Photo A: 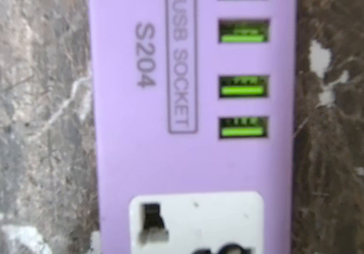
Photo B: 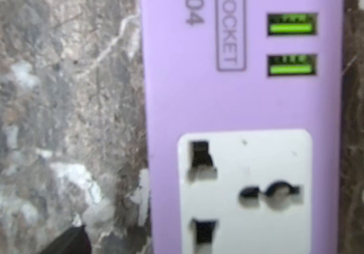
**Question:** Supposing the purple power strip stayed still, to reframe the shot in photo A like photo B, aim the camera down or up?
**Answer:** down

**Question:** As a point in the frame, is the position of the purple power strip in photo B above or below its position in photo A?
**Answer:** above

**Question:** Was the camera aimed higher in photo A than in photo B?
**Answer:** yes

